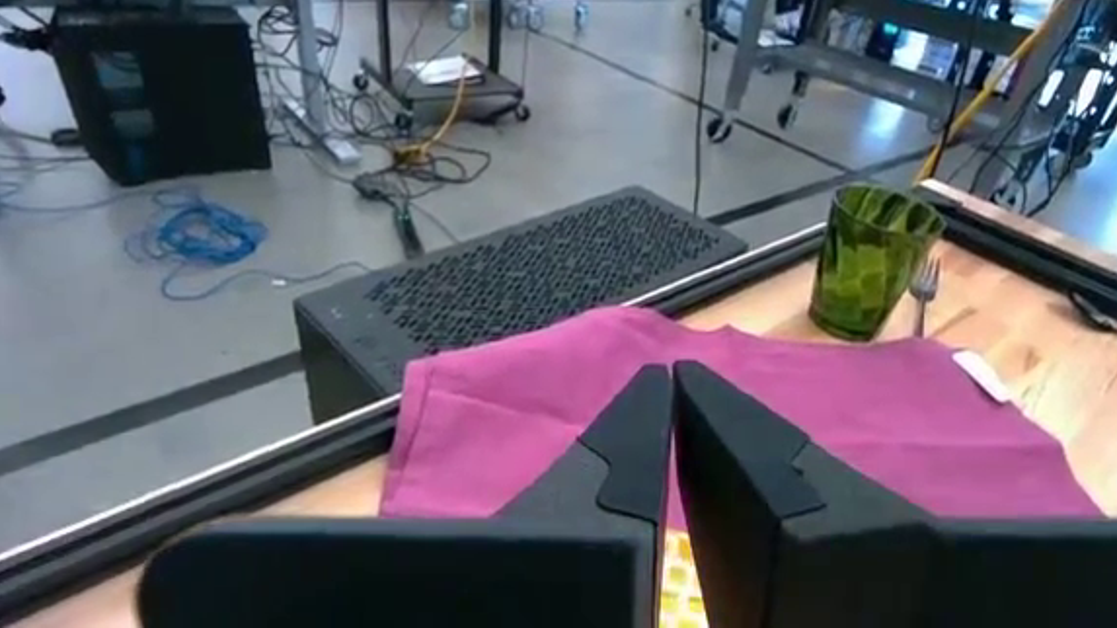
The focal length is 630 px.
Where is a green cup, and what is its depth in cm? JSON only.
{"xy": [882, 231], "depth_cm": 50.3}
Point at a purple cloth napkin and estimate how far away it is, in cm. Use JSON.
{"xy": [505, 396], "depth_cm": 42.0}
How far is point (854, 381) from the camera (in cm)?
50.2
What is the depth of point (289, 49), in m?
2.590
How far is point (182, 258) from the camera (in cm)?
175.1
